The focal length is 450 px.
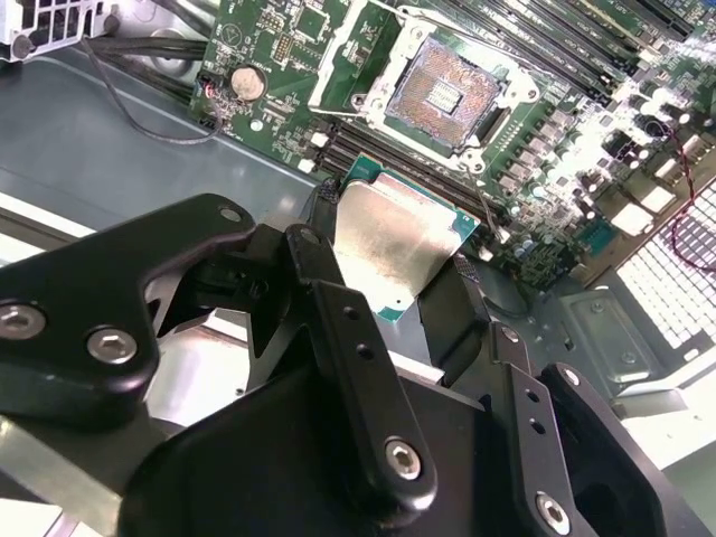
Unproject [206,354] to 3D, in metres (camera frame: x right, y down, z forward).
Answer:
(-0.145, 0.086, 0.429)

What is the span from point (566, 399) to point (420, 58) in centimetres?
22.1

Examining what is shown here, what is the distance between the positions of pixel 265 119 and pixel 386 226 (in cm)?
18.2

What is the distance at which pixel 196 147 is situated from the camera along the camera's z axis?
274 mm

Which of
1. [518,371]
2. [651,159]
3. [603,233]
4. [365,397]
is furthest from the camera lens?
[603,233]

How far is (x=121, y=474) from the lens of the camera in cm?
5.9

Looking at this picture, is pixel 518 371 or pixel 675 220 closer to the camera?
pixel 518 371

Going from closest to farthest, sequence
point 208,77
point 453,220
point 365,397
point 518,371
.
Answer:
point 365,397, point 518,371, point 453,220, point 208,77

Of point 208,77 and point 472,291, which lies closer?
point 472,291

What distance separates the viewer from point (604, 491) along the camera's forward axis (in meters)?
0.09

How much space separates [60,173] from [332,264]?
0.556 feet

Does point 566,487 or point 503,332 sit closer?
point 566,487

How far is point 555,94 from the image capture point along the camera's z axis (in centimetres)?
27.7

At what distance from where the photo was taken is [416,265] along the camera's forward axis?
0.15 m

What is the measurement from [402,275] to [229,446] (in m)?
0.10

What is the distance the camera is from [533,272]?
1.170 ft

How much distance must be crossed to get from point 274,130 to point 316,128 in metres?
0.03

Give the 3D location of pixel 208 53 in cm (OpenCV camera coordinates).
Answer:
(-9.1, -13.0, 27.0)

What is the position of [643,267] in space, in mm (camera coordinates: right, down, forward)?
(190, 2, 290)

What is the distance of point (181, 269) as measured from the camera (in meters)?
0.09

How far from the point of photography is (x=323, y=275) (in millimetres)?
102

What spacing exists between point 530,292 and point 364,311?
0.30m

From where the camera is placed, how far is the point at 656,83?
0.27m
